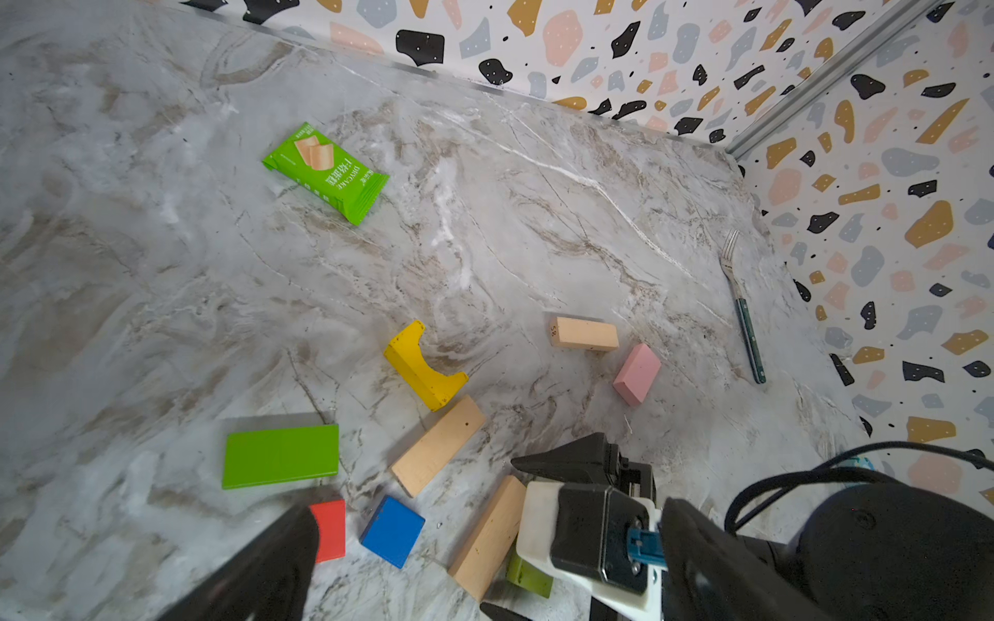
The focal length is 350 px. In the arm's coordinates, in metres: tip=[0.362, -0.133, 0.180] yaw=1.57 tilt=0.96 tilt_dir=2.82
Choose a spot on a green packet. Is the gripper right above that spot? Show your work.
Green packet: at (308, 158)
Going straight down, the gripper lands at: (387, 511)
Offset right in the image ≈ -0.090 m
Offset up in the image ≈ 0.244 m
Image right, in the arm's axes = (cos(yaw), sin(yaw)) = (cos(1.57), sin(1.57)) = (0.001, 1.000)
Image up, in the arm's axes = (-sin(yaw), cos(yaw)) = (-1.000, 0.001)
Move = offset right · image right + offset up · image up = -0.090 · (0.001, 1.000) + 0.244 · (-1.000, 0.001) = (-0.244, -0.090) m
Goal = tip + move = (0.362, -0.133) + (-0.244, -0.090) = (0.118, -0.223) m
Distance to move = √((-0.244)² + (-0.090)²) = 0.260 m
Lined up (within 0.02 m)? 0.260 ≥ 0.02, so no
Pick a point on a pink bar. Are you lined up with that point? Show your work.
Pink bar: at (640, 369)
Going straight down, the gripper lands at: (387, 511)
Offset right in the image ≈ 0.244 m
Offset up in the image ≈ 0.117 m
Image right, in the arm's axes = (cos(yaw), sin(yaw)) = (cos(1.57), sin(1.57)) = (0.001, 1.000)
Image up, in the arm's axes = (-sin(yaw), cos(yaw)) = (-1.000, 0.001)
Move = offset right · image right + offset up · image up = 0.244 · (0.001, 1.000) + 0.117 · (-1.000, 0.001) = (-0.117, 0.244) m
Goal = tip + move = (0.362, -0.133) + (-0.117, 0.244) = (0.245, 0.111) m
Distance to move = √((-0.117)² + 0.244²) = 0.271 m
Lined up (within 0.02 m)? 0.271 ≥ 0.02, so no
